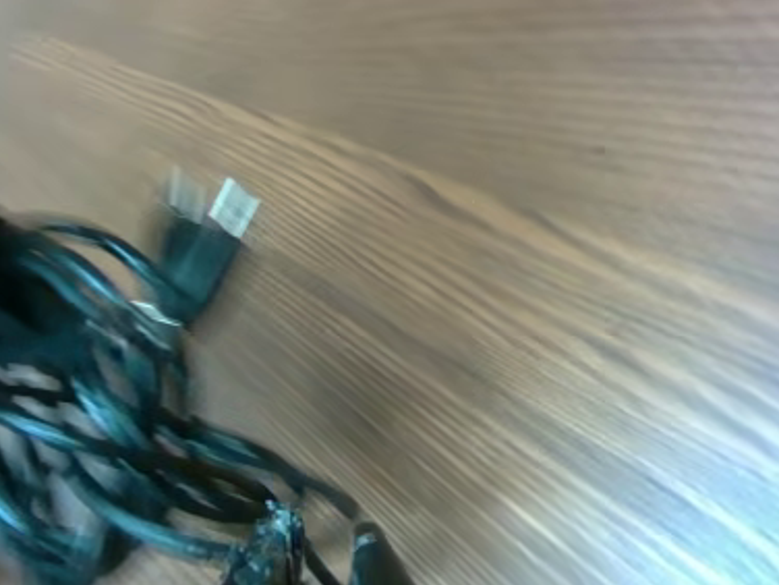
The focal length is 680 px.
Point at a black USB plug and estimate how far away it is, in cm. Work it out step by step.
Location: (204, 235)
Edges: (161, 244), (234, 257)
Apparent size = sqrt((234 - 161)^2 + (257 - 244)^2) = 74 px
Physical size ≈ 2.0 cm
Depth = focal length * physical size / apparent size = 680 * 2.0 / 74 = 18.4 cm
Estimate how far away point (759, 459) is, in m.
0.20
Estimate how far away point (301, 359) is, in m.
0.33
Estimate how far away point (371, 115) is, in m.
0.37
